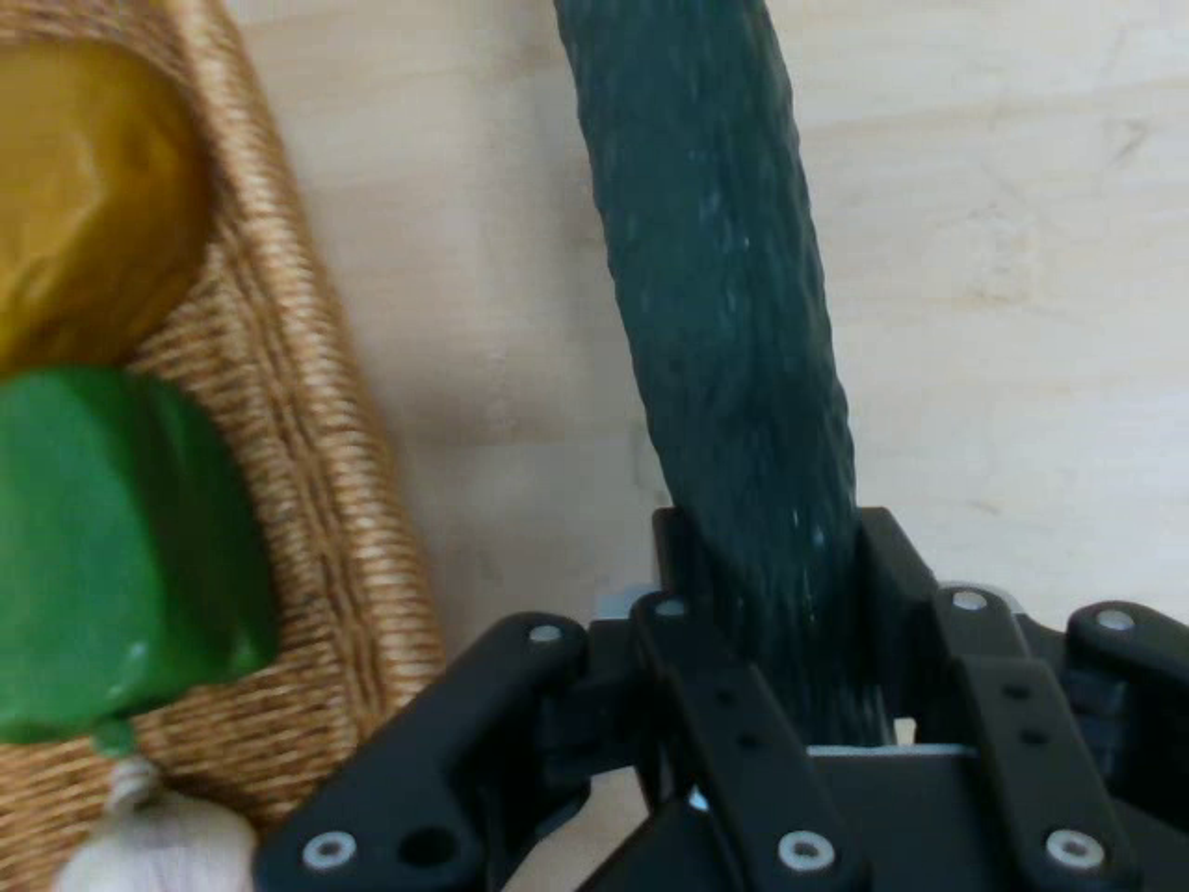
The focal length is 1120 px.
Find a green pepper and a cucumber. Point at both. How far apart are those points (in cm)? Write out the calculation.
Green pepper: pixel (114, 556), depth ≈ 23.0 cm
Cucumber: pixel (734, 335), depth ≈ 17.3 cm
Difference in the image plane ≈ 12.5 cm
Depth difference = 23.0 - 17.3 = 5.7 cm
Distance = sqrt(difference in the image plane^2 + depth difference^2) = sqrt(12.5^2 + 5.7^2) = 13.7 cm
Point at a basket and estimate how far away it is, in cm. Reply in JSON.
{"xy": [305, 465], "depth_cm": 27.8}
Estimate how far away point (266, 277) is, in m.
0.286
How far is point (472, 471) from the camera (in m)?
0.275
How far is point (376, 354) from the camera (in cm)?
28.2
